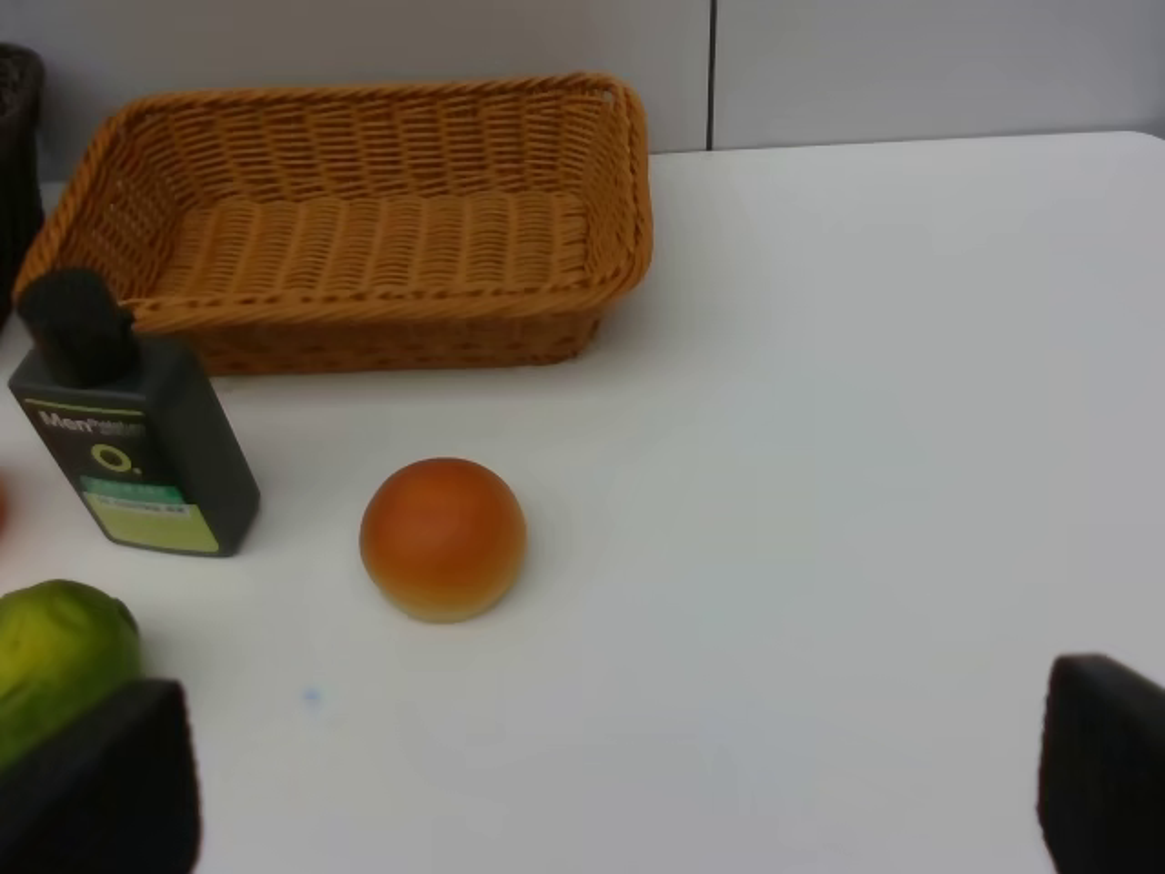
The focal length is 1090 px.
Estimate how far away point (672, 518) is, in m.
0.474
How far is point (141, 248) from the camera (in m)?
0.592
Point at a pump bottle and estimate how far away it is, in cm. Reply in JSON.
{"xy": [137, 428], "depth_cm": 40.8}
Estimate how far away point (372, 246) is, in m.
0.615
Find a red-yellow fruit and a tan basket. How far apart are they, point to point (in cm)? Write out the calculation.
Red-yellow fruit: pixel (443, 538), depth ~ 41.8 cm
Tan basket: pixel (364, 219), depth ~ 63.3 cm
Gap across the image ~ 18.0 cm
Depth gap = 63.3 - 41.8 = 21.5 cm
Straight-line distance = sqrt(gap across the image**2 + depth gap**2) = sqrt(18.0**2 + 21.5**2) = 28.0 cm
